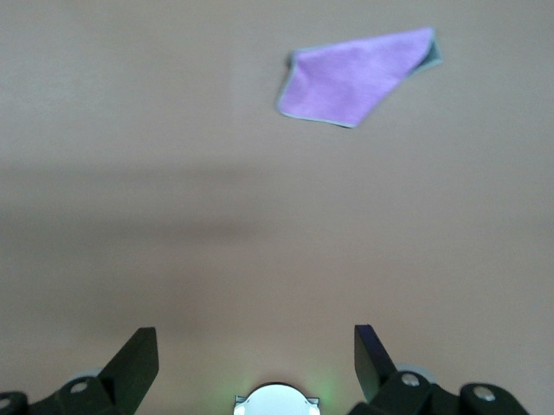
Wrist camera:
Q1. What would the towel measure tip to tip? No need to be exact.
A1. Lengthwise, the towel comes in at around 234 mm.

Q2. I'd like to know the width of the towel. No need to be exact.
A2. The real-world width of the towel is close to 126 mm.

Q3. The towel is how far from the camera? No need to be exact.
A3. From the lens, the towel is about 559 mm away.

